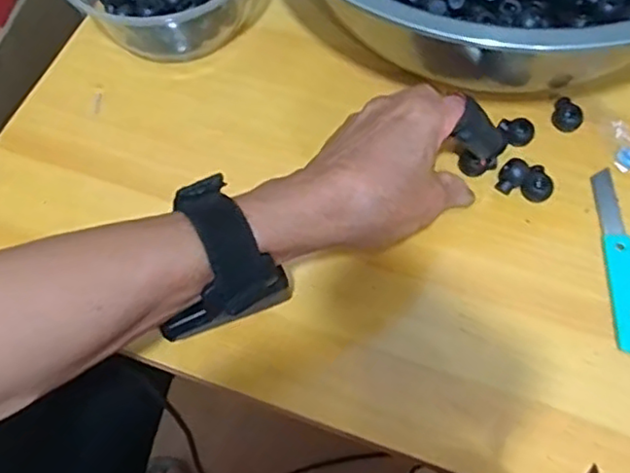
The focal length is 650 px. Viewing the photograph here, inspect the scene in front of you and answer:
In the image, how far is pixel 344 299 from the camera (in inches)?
14.60

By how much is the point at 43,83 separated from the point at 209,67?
0.384 ft

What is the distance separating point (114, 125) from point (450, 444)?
298 mm

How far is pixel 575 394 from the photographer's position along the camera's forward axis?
339 mm

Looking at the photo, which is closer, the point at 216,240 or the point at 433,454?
the point at 216,240

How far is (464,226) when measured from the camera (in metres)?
0.388

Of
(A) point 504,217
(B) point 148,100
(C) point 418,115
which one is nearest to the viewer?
(C) point 418,115

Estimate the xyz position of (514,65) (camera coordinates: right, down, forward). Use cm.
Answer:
(12.1, -10.3, 39.5)

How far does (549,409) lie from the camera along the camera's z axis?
336 mm

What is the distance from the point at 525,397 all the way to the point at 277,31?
302mm

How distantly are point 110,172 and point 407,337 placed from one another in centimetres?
22.2

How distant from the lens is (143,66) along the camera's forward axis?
458 millimetres

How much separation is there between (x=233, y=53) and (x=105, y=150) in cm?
11.3

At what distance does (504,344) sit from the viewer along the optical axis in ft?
1.165

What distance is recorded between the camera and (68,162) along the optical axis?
438mm

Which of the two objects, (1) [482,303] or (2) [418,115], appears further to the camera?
(1) [482,303]

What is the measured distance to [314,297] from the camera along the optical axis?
1.223 feet

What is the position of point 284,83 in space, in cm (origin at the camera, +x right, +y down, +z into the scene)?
(-2.1, -10.6, 45.2)

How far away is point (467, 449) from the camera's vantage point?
32.8cm

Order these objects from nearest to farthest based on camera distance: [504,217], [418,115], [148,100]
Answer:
1. [418,115]
2. [504,217]
3. [148,100]

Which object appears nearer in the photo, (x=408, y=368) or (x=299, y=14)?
(x=408, y=368)

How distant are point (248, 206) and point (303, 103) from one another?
0.559 ft

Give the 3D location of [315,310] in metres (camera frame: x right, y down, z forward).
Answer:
(0.000, 0.042, 0.371)
